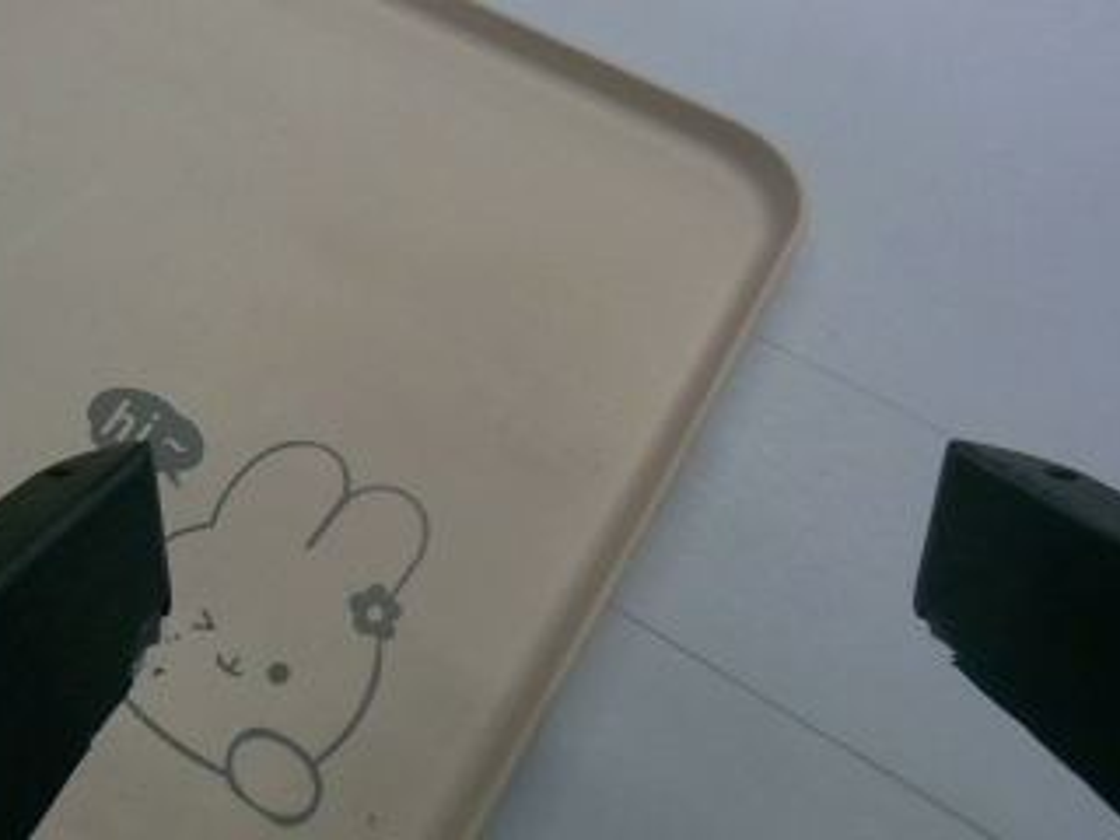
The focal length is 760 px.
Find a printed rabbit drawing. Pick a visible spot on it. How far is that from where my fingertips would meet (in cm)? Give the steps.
Where the fingertips would meet: pixel (527, 463), depth ≈ 11.2 cm
Printed rabbit drawing: pixel (302, 558), depth ≈ 17.6 cm
Forward = object depth - fingertip depth = 17.6 - 11.2 = 6.4 cm
Right of the fingertips ≈ -4.7 cm
Down from the fingertips ≈ 2.6 cm
Distance = √(forward² + right² + down²) = √(6.4² + (-4.7)² + 2.6²) = 8.4 cm
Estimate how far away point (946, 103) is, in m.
0.279
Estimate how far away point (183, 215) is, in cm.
22.0
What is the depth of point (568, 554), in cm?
18.2
